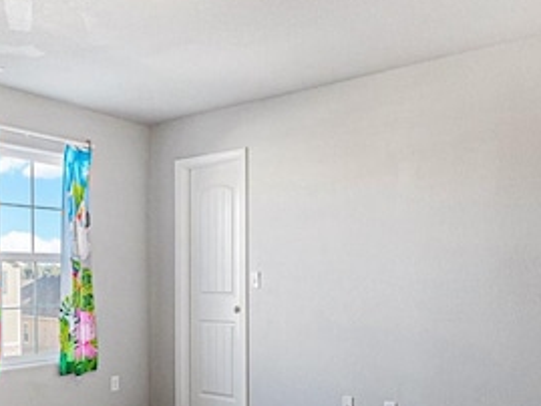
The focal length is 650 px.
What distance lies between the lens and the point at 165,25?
3464 mm

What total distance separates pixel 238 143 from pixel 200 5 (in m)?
1.82

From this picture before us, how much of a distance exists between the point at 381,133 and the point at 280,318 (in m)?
1.45

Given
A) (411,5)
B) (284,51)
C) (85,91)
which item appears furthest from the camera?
(85,91)

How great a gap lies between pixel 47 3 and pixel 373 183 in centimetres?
217

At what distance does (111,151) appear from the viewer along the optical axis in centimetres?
520

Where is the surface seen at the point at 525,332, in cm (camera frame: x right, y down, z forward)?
(140, 72, 356)

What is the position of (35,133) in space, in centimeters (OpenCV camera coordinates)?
(-165, -47, 462)

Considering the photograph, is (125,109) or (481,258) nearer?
(481,258)

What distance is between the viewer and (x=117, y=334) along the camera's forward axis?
199 inches

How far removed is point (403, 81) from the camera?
4.19m

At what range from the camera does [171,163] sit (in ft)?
17.6

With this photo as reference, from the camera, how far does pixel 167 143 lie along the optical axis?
17.8 ft

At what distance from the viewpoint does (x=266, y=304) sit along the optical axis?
4.71 m

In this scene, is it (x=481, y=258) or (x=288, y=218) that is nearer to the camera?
(x=481, y=258)

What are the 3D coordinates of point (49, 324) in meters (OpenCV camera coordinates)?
(-1.63, 0.90, 4.67)

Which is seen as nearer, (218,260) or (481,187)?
(481,187)

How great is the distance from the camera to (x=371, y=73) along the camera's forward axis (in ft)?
14.1

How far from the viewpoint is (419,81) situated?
4.12 metres

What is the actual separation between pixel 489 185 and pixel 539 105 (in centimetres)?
49

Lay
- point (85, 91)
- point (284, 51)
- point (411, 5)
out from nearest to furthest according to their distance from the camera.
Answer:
1. point (411, 5)
2. point (284, 51)
3. point (85, 91)

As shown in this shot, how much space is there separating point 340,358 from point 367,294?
48 centimetres

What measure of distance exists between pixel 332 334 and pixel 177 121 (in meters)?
2.19
